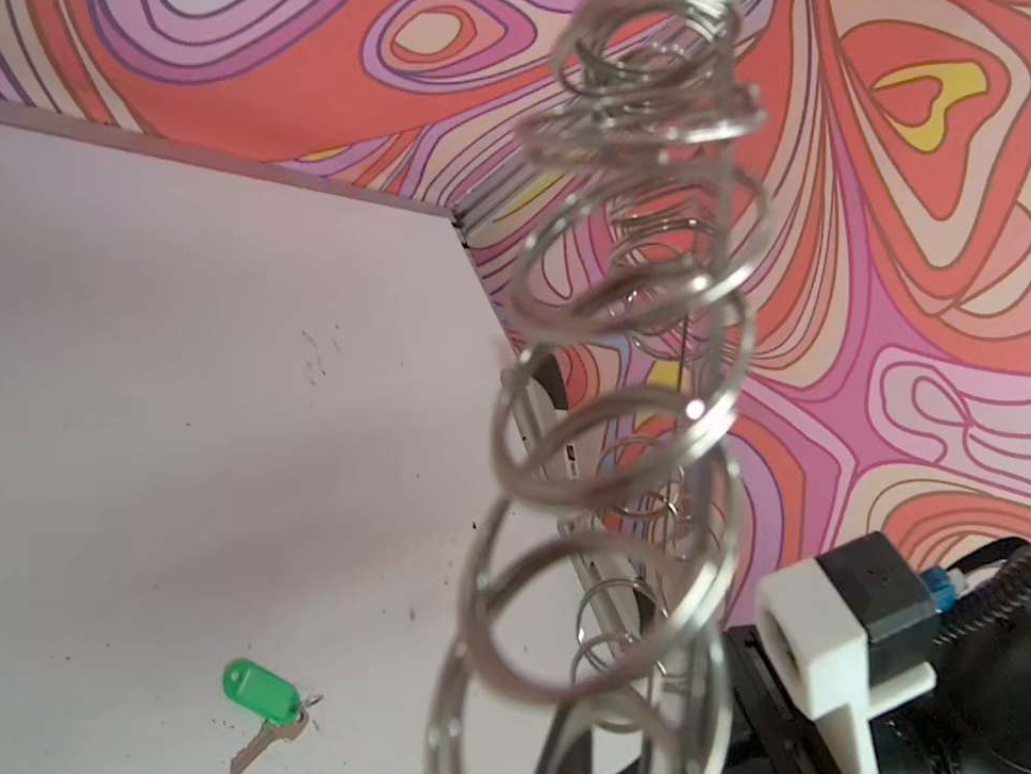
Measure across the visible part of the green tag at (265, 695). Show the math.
Real size ≈ 5.0 cm
Edge pixels: (223, 671), (298, 714)
Apparent size = √((298 - 223)² + (714 - 671)²) = 86 px
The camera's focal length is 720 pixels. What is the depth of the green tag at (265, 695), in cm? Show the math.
Depth = focal length × real size / apparent size = 720 × 5.0 / 86 = 41.9 cm
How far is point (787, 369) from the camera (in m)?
0.81
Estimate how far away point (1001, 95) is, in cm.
72.1
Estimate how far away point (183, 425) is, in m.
0.47
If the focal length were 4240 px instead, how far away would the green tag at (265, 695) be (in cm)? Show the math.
Depth = focal length × real size / apparent size = 4240 × 5.0 / 86 = 246.5 cm
